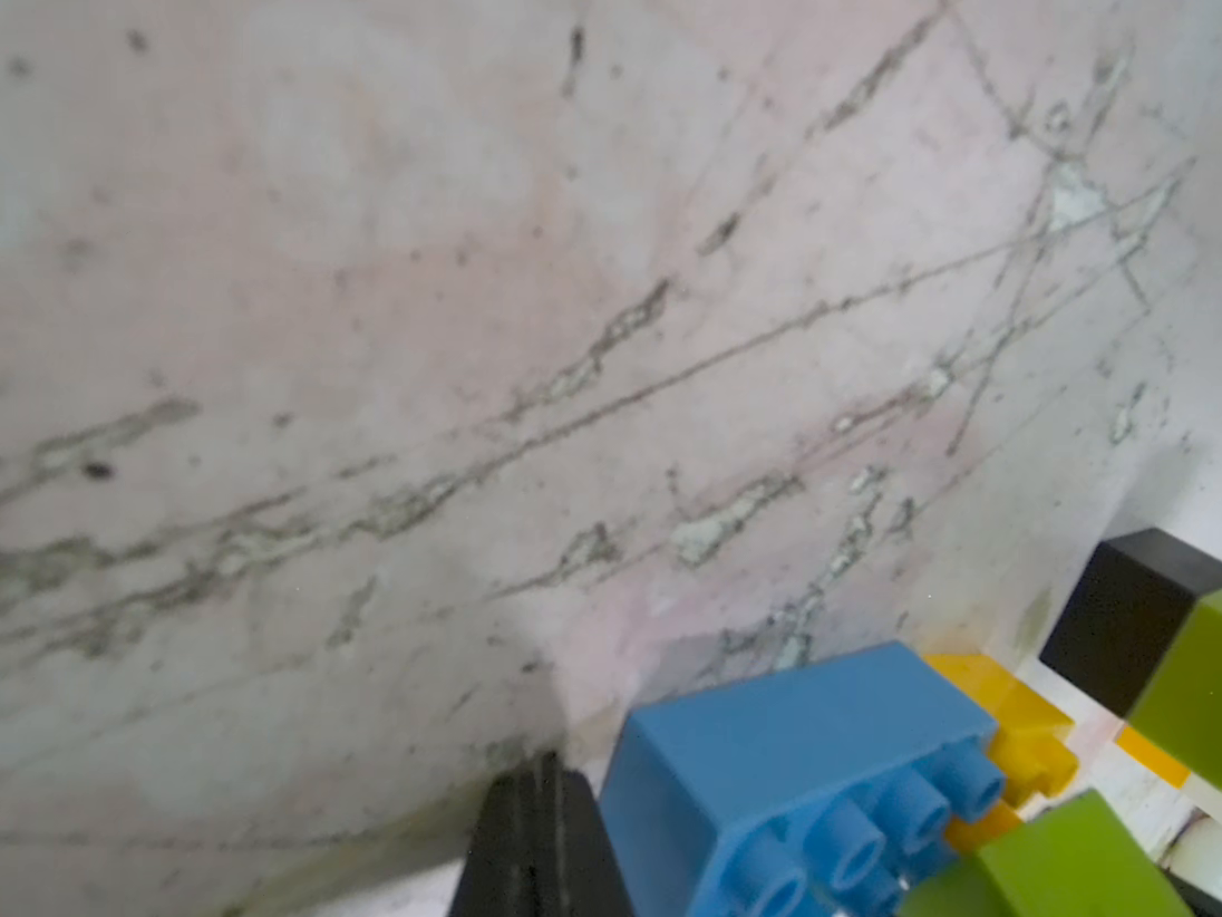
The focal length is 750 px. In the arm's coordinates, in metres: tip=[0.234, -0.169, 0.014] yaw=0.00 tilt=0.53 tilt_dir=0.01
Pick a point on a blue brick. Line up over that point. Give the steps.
Blue brick: at (779, 795)
Where the gripper would land: (527, 803)
Gap right in the picture ~ 0.025 m
Gap up in the picture ~ 0.006 m
Picture right, in the arm's axes = (cos(yaw), sin(yaw)) = (cos(0.00), sin(0.00)) = (1.000, 0.000)
Picture up, in the arm's axes = (-sin(yaw), cos(yaw)) = (0.000, 1.000)
Move = gap right * picture right + gap up * picture up = 0.025 * (1.000, 0.000) + 0.006 * (0.000, 1.000) = (0.025, 0.006) m
Goal = tip + move = (0.234, -0.169) + (0.025, 0.006) = (0.259, -0.163) m
Length of the move = sqrt(0.025**2 + 0.006**2) = 0.026 m
Lined up before moving (within 0.02 m)? 0.026 >= 0.02, so no
